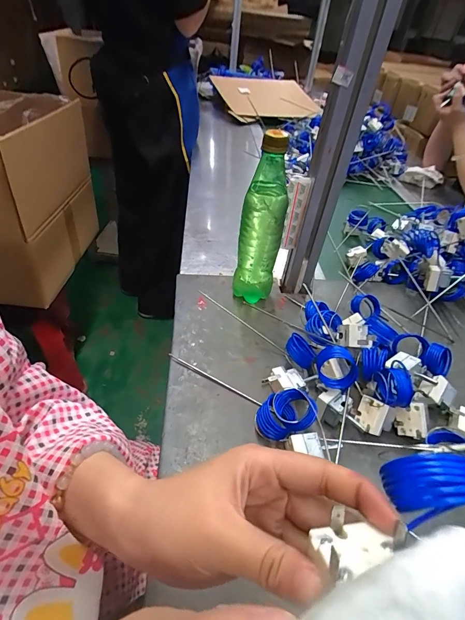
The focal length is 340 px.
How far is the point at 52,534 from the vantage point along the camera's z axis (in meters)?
0.20

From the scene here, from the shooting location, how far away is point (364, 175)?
1.02 meters

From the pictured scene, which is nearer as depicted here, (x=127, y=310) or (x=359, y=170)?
(x=359, y=170)

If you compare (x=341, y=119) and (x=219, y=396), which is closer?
(x=219, y=396)

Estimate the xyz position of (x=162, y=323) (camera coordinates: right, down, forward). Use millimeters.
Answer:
(-333, 65, 1596)

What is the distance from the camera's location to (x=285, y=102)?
1.21 meters

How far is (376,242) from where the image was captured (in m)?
0.69

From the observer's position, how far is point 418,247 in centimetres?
56.8

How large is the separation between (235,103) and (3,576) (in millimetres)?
1469

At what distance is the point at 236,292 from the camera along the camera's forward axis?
53.4 centimetres

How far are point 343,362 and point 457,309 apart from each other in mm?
286

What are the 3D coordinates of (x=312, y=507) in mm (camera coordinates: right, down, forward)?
(42, 103, 175)

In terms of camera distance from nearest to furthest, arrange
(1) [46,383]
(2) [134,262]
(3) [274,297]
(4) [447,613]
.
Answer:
(4) [447,613] → (1) [46,383] → (3) [274,297] → (2) [134,262]

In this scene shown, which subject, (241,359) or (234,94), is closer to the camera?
(241,359)

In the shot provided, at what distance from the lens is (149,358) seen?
161.1 cm

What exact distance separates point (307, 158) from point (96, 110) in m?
0.87

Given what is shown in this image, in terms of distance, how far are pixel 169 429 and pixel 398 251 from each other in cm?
49.3

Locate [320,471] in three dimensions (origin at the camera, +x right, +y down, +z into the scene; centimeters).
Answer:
(4.5, 8.1, 16.9)

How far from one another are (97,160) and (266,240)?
133.2cm

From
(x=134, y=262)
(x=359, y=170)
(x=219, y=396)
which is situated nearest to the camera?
(x=219, y=396)

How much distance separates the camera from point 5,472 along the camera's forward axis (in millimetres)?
191

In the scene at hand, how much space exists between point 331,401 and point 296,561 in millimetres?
247

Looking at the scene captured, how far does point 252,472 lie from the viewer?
0.17 m
